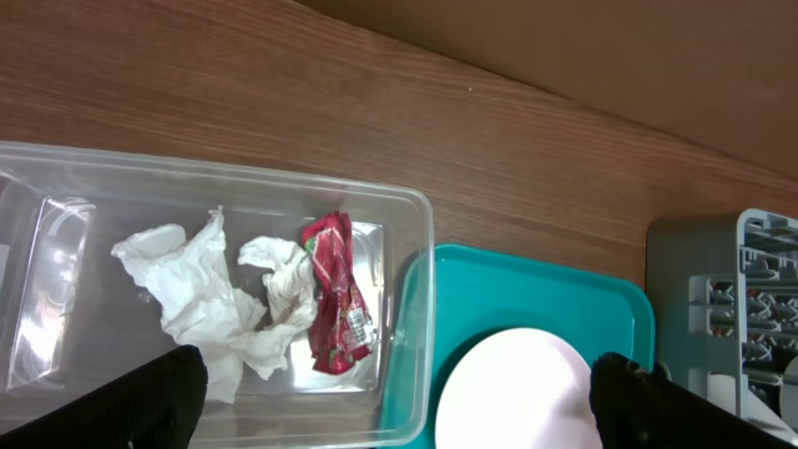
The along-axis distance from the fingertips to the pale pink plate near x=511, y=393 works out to 226mm.
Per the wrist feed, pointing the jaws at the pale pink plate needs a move down.
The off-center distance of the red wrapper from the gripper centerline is 58mm to the left.
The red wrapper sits 351mm from the camera.
